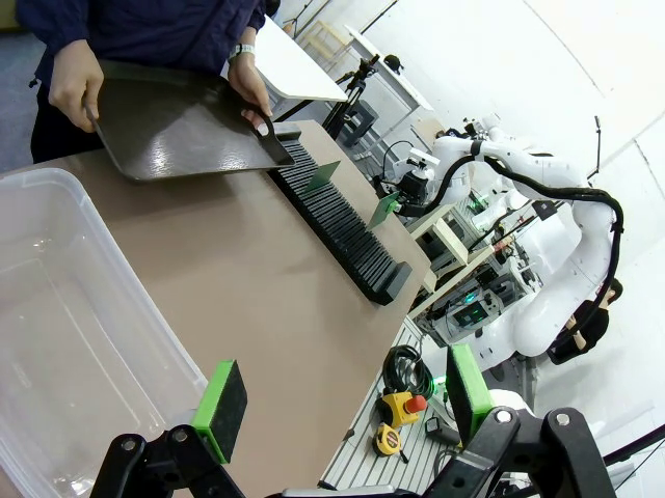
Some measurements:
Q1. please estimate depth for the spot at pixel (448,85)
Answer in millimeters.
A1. about 3033 millimeters

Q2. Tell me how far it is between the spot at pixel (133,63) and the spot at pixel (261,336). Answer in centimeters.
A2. about 52.4 centimeters

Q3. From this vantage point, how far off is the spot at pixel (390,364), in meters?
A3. about 0.901 meters

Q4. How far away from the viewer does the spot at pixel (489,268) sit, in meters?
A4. about 2.706 meters

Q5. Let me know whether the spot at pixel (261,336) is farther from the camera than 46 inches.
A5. no

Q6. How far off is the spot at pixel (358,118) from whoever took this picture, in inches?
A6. about 112.7 inches

